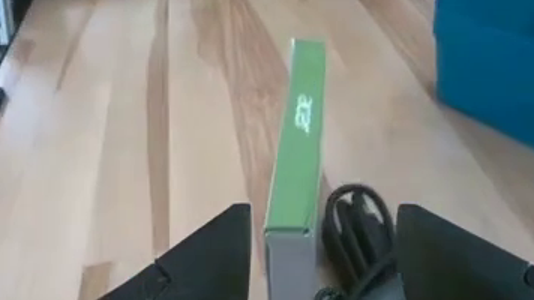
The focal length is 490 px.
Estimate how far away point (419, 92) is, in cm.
33.9
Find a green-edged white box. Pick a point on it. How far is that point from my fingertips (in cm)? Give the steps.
Where the fingertips would meet: pixel (326, 222), depth: about 10.9 cm
Green-edged white box: pixel (296, 182), depth: about 15.8 cm
Forward = object depth - fingertip depth = 15.8 - 10.9 = 4.9 cm
Right of the fingertips: about -0.5 cm
Down from the fingertips: about -0.5 cm
Total distance = sqrt(forward^2 + right^2 + down^2) = sqrt(4.9^2 + (-0.5)^2 + (-0.5)^2) = 5.0 cm
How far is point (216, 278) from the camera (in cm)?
7.2
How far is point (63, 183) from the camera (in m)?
0.290
